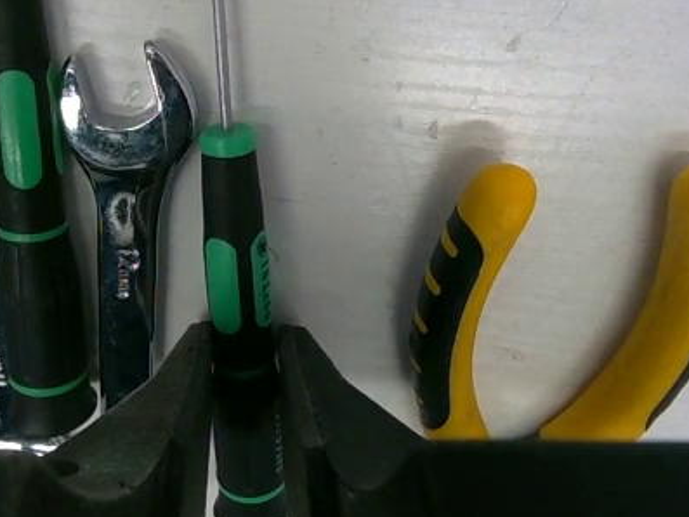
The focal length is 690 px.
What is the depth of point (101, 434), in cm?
8.9
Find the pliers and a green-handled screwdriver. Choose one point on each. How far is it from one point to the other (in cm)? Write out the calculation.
Pliers: pixel (669, 339), depth ≈ 13.1 cm
Green-handled screwdriver: pixel (249, 507), depth ≈ 15.4 cm
Difference across the image ≈ 9.1 cm
Depth difference = 15.4 - 13.1 = 2.3 cm
Distance = √(difference across the image² + depth difference²) = √(9.1² + 2.3²) = 9.4 cm
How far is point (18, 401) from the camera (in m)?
0.146
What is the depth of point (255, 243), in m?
0.129
